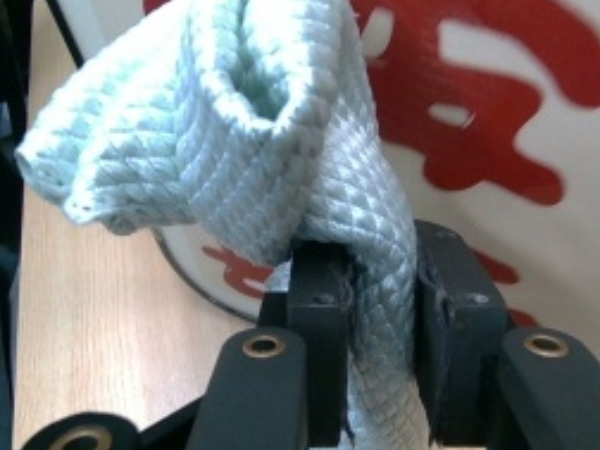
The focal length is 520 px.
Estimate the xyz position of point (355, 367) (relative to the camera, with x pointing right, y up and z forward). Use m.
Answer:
(0.010, -0.025, 0.089)

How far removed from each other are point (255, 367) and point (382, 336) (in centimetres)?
2.8

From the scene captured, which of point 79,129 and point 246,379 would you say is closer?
point 246,379

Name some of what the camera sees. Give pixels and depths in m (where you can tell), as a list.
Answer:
- cloth (236, 96): 0.075 m
- board (570, 96)

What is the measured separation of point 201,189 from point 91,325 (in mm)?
150

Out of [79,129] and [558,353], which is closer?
[558,353]

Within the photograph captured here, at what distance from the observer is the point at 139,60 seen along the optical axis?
0.085m

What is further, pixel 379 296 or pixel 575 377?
pixel 379 296

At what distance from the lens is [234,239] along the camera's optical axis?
8.4 centimetres

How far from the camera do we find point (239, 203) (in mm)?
79

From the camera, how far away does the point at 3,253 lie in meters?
0.272

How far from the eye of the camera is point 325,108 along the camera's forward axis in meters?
0.075

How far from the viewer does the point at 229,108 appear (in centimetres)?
7.4

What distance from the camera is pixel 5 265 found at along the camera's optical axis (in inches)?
10.40

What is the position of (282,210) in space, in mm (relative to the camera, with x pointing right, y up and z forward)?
(-3, 2, 80)

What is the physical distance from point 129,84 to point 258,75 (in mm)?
22

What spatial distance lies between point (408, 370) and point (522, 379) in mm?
31

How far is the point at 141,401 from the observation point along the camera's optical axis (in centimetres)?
18.5
